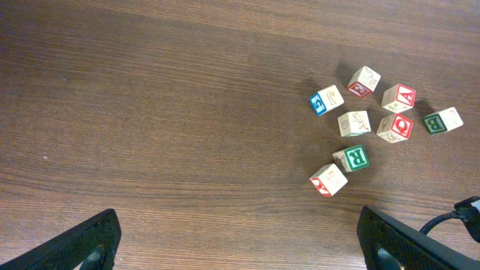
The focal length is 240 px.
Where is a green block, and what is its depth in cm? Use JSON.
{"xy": [355, 154], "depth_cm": 33.0}
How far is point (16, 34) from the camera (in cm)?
33.7
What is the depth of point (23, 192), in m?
0.293
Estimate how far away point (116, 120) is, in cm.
32.8
